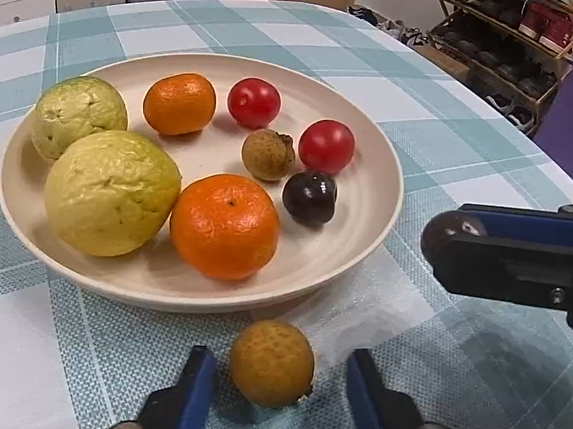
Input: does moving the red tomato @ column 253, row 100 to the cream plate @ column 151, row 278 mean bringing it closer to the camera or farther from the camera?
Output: closer
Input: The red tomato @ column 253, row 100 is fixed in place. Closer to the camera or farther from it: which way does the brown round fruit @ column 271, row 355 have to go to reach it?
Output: farther
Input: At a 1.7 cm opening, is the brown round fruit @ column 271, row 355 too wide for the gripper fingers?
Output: Yes.
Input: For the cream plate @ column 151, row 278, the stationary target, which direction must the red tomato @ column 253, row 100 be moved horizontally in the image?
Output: left
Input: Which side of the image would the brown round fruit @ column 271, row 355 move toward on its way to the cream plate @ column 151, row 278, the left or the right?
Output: left
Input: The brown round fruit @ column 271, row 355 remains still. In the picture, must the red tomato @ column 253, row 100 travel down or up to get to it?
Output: down
